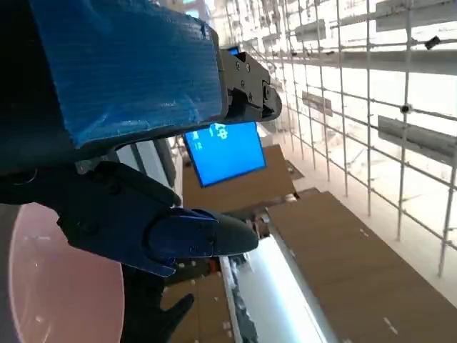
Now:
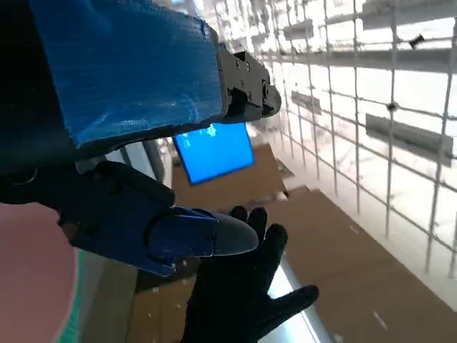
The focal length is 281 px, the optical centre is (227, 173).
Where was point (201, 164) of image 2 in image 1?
[212, 166]
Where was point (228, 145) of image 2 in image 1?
[239, 147]
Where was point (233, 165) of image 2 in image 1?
[244, 167]
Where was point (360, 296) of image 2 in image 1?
[370, 300]
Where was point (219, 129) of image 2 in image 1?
[230, 131]
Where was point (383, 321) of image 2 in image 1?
[394, 327]
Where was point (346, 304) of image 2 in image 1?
[356, 309]
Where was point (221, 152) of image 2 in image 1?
[231, 154]
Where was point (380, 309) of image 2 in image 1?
[391, 315]
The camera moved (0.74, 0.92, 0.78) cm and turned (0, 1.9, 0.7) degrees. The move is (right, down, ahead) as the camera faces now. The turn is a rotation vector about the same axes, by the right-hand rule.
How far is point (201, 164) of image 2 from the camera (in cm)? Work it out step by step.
Match in image 1: (212, 166)
Lens distortion: small
Corrected for the turn = (212, 166) rotated by (0, -1.9, -0.7) degrees = (203, 166)
Parallax in x = 203 - 201 = 2 px, too small to triangulate
Depth by eye: about 131.6 cm
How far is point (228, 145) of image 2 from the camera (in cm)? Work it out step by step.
Match in image 1: (239, 147)
Lens distortion: small
Corrected for the turn = (239, 147) rotated by (0, -1.9, -0.7) degrees = (229, 147)
Parallax in y = 147 - 145 = 2 px, too small to triangulate
Depth by eye: about 131.6 cm
